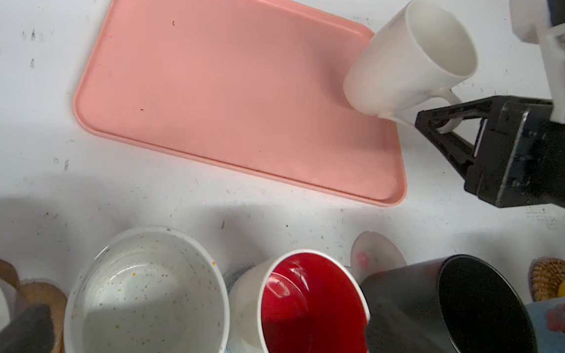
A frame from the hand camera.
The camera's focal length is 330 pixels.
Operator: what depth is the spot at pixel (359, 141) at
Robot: 44.4 cm
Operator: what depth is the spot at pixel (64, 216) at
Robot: 26.6 cm
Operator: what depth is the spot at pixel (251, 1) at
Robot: 45.6 cm
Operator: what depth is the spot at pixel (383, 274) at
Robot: 35.7 cm
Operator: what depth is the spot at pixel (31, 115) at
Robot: 27.7 cm
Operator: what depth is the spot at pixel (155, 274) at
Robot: 26.8 cm
